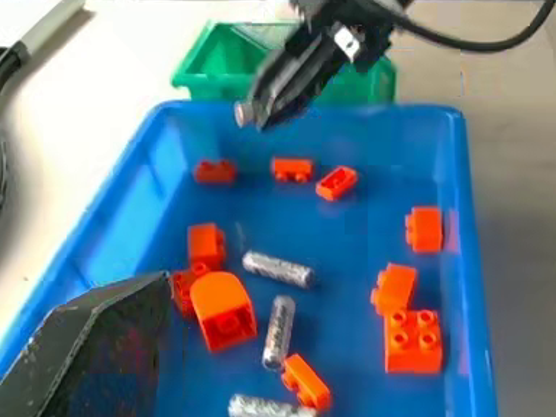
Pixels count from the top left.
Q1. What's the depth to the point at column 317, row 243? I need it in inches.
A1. 14.7 inches

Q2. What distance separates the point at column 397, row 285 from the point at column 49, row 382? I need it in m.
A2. 0.277 metres

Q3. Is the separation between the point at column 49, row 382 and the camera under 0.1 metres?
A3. yes

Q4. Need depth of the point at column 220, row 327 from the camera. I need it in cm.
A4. 31.0 centimetres

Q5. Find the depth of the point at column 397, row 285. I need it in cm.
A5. 32.2 centimetres

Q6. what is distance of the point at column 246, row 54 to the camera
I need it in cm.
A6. 50.8 centimetres

